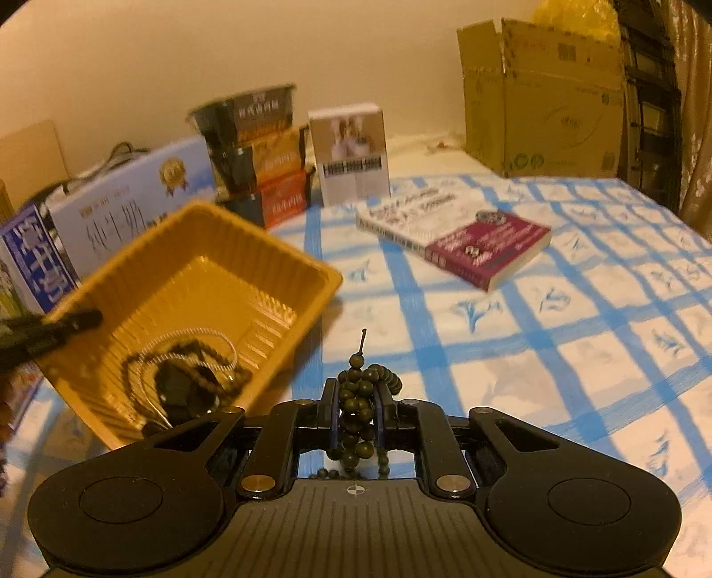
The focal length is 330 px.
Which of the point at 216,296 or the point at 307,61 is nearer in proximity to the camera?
the point at 216,296

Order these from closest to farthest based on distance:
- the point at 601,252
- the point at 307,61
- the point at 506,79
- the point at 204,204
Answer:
the point at 204,204, the point at 601,252, the point at 506,79, the point at 307,61

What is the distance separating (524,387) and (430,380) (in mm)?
88

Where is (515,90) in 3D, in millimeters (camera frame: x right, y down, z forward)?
(368, -495, 576)

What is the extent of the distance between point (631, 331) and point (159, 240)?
56.0 cm

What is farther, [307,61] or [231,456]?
[307,61]

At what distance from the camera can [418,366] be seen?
30.6 cm

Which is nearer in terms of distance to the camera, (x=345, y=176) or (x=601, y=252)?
(x=601, y=252)

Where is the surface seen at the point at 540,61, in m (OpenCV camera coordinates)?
(0.429, -0.568, 0.518)

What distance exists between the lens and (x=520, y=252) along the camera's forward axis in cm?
40.3

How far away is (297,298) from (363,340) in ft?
0.318

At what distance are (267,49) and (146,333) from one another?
1.094 m

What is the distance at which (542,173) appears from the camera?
702 mm

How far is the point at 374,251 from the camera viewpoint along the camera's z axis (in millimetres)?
482

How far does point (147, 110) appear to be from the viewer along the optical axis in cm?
93.5

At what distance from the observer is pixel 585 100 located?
1.851ft

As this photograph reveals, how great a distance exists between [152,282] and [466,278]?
1.246 ft

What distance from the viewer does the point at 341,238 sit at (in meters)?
0.529

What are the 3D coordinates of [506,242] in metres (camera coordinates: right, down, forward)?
(0.211, -0.090, 0.426)

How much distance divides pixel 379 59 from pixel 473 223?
0.878 m

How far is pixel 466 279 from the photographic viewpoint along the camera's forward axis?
39.8cm

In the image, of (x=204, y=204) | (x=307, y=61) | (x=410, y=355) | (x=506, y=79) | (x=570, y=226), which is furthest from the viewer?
(x=307, y=61)

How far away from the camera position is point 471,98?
30.07 inches
